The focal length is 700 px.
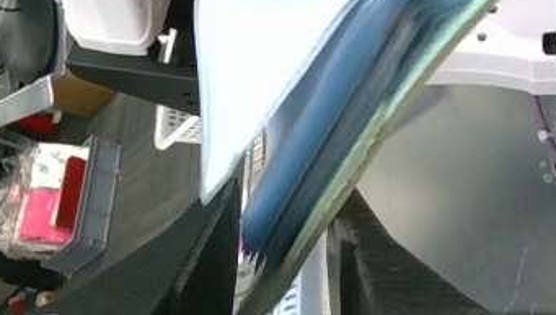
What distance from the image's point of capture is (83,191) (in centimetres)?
365.4

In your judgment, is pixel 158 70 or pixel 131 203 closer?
pixel 158 70

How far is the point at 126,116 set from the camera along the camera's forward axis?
4002 millimetres

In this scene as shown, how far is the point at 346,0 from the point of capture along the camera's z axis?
108 mm

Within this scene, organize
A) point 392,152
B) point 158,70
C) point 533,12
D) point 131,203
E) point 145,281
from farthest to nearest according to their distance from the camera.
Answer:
point 131,203, point 392,152, point 158,70, point 533,12, point 145,281

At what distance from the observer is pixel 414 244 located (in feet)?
2.07

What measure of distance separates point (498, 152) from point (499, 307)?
0.422ft

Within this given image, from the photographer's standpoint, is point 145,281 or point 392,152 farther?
point 392,152

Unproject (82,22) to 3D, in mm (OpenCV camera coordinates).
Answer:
(-118, -82, 424)

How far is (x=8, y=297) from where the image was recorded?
4481 mm

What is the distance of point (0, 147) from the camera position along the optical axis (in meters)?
4.56

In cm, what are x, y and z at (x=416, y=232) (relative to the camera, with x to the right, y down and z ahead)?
(12.5, 6.7, 63.4)

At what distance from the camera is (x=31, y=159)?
380.3 centimetres

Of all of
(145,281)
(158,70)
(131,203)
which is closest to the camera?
(145,281)

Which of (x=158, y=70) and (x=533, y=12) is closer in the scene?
(x=533, y=12)

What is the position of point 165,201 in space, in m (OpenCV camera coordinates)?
(-0.493, 0.189, 3.154)

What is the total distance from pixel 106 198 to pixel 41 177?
35.0 cm

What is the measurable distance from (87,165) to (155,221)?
75.7 centimetres

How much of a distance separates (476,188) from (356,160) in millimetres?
498

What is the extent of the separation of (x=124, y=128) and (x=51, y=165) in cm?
43.7

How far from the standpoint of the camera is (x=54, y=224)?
11.670 feet

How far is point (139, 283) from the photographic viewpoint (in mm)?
90

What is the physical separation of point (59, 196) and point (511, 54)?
3460 mm
